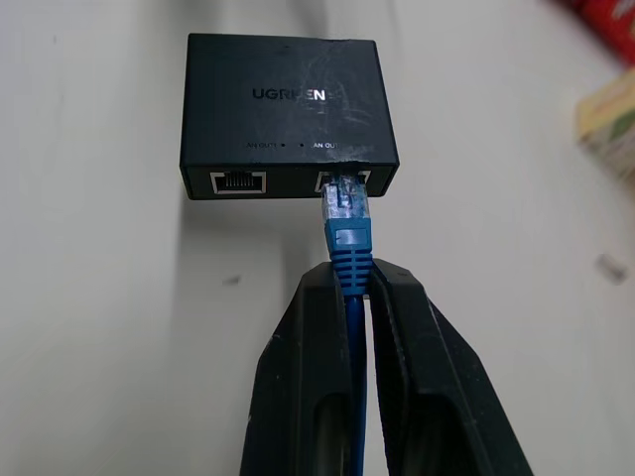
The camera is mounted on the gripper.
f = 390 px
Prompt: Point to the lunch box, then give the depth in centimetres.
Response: The camera can't see the lunch box from here.

